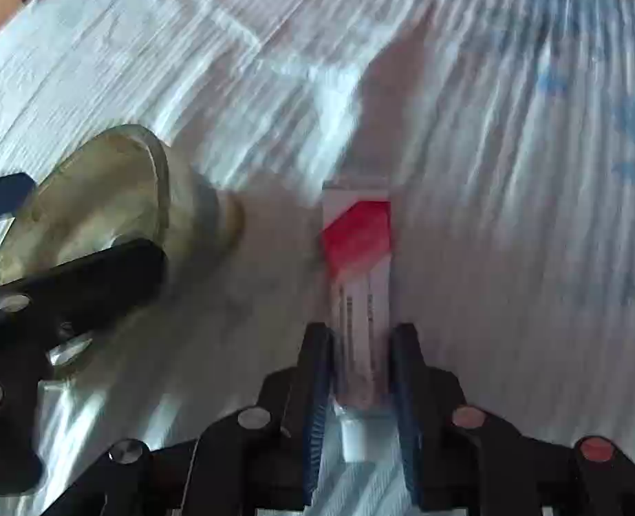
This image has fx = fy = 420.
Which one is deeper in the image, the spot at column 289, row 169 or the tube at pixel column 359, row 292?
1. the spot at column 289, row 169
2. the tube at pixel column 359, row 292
1

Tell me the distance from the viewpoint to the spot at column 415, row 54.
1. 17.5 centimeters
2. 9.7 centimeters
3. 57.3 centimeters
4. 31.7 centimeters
1

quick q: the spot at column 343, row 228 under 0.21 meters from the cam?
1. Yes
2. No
1

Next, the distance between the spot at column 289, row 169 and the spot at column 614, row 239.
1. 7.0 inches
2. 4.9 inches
2

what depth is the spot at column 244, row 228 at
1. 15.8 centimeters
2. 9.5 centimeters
1

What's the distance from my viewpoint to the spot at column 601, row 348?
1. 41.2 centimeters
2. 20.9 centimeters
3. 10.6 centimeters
3

